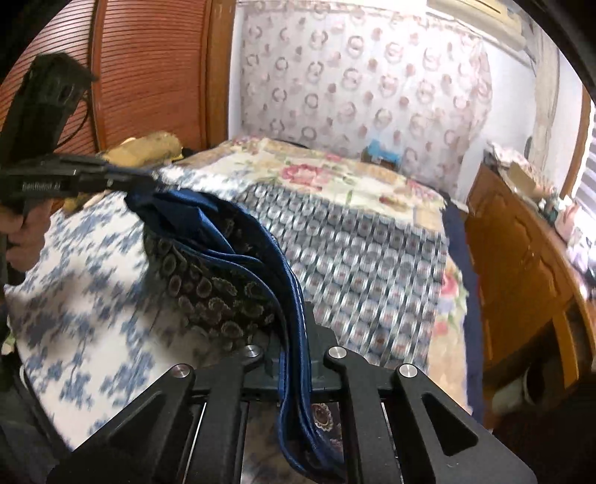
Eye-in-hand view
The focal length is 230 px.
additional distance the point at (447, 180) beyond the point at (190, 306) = 1.48 m
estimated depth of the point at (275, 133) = 2.04 m
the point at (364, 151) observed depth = 1.79 m
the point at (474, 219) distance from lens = 1.43 m
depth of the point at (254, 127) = 2.08 m
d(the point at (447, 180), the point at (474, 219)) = 0.42 m
